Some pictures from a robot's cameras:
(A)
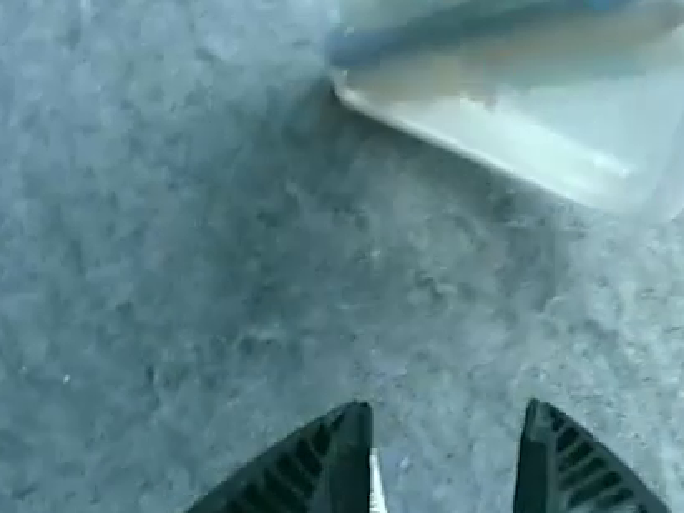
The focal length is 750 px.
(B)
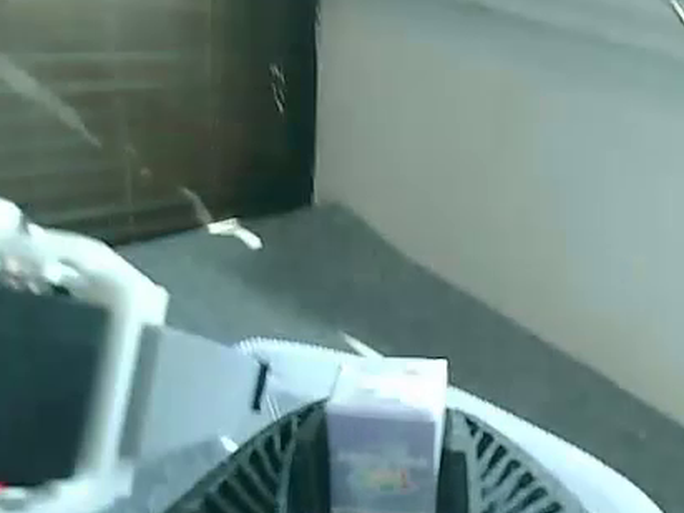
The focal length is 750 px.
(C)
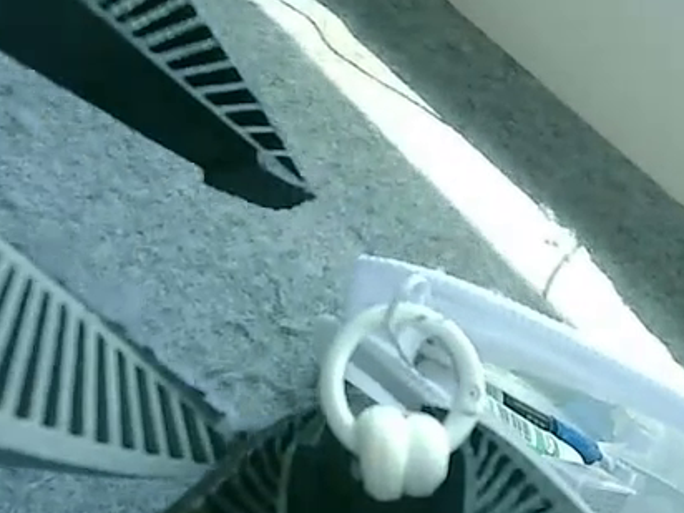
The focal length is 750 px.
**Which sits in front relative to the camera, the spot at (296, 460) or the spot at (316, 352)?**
The spot at (296, 460).

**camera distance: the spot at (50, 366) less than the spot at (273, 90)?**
Yes.

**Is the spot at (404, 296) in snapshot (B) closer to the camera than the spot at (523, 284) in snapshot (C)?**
No.

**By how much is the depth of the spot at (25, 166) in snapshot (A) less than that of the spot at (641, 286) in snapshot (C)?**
17.1 cm.

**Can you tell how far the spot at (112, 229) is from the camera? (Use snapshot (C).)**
Approx. 33.1 cm.

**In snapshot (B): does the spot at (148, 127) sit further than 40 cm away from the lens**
Yes.

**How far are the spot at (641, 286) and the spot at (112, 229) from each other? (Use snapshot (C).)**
Approx. 28.7 cm.

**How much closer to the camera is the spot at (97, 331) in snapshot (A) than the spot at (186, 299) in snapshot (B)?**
39.2 cm.

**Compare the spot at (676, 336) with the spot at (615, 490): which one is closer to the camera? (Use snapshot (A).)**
The spot at (615, 490).

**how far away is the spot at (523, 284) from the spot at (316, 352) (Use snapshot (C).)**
Approx. 13.0 cm.

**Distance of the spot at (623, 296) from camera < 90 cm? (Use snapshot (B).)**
Yes.

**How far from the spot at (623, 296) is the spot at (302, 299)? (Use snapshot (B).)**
Approx. 26.1 cm.

